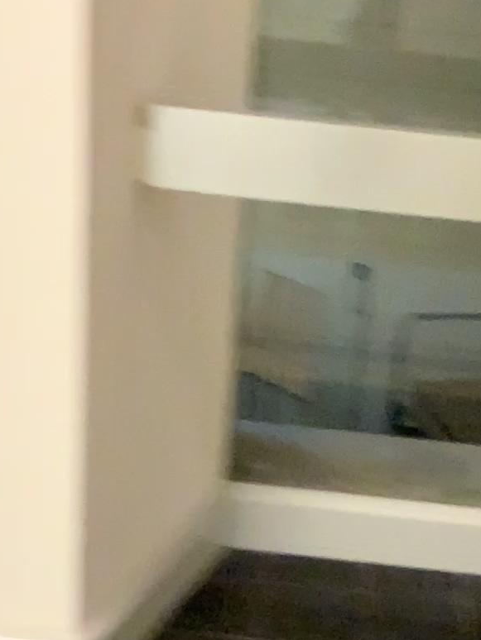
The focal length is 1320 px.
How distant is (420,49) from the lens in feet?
7.66

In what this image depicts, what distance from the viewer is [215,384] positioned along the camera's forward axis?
2458mm

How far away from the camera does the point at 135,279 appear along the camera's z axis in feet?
6.94

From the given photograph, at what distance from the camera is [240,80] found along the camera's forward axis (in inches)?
91.5

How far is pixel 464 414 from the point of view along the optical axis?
2835 millimetres

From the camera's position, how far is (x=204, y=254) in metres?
2.26

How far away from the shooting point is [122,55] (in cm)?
192

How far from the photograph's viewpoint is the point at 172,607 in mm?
2410

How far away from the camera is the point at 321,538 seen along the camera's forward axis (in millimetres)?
2614
